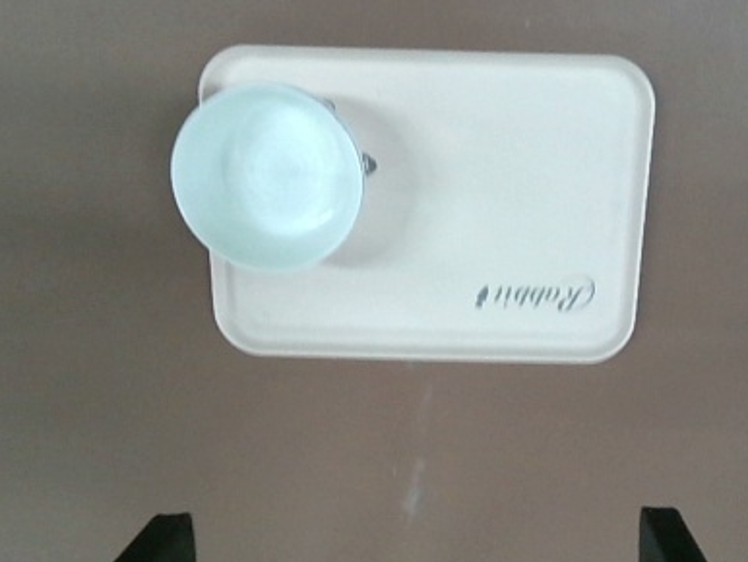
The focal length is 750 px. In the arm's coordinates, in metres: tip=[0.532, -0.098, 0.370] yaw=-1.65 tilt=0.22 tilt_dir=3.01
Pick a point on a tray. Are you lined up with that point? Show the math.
Tray: at (502, 214)
Spot straight below the gripper: (459, 164)
Offset right in the picture ≈ 0.030 m
Offset up in the picture ≈ -0.036 m
Picture right, in the arm's axes = (cos(yaw), sin(yaw)) = (cos(-1.65), sin(-1.65)) = (-0.079, -0.997)
Picture up, in the arm's axes = (-sin(yaw), cos(yaw)) = (0.997, -0.079)
Move = offset right × picture right + offset up × picture up = 0.030 × (-0.079, -0.997) + (-0.036) × (0.997, -0.079) = (-0.038, -0.027) m
New position = tip + move = (0.532, -0.098) + (-0.038, -0.027) = (0.494, -0.125) m
Length of the move = √((-0.038)² + (-0.027)²) = 0.047 m
Lined up (within 0.02 m)? 0.047 ≥ 0.02, so no
